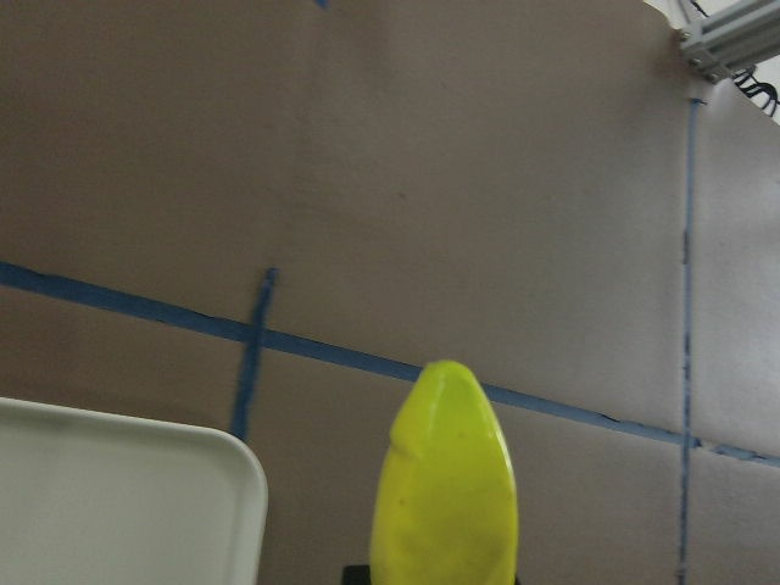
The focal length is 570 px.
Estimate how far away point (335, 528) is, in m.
0.316
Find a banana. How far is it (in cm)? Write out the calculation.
Pixel: (445, 511)
Endpoints: (382, 472), (512, 472)
Apparent size = 512 - 382 = 130 px
True size: about 3.1 cm
Distance = focal length * true size / apparent size = 570 * 3.1 / 130 = 13.6 cm
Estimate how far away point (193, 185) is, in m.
0.293
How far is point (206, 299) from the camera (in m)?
0.291
